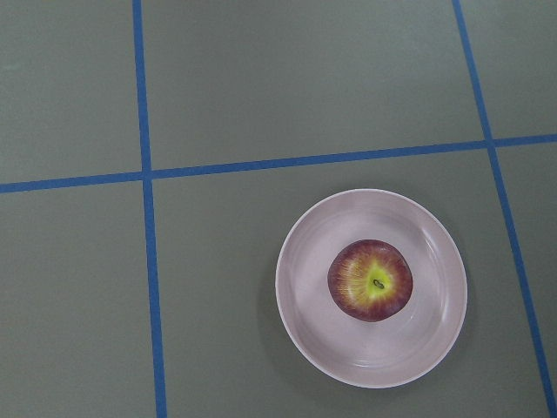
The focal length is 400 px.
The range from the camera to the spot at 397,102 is 0.484 m.
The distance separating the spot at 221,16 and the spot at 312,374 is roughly 0.424 m.
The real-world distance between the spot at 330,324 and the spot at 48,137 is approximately 0.368 m.
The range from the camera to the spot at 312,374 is 0.415 m.
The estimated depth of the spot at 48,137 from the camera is 0.445 m.
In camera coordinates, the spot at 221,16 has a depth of 0.490 m.
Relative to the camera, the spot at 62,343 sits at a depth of 0.404 m.
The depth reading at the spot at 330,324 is 0.422 m.
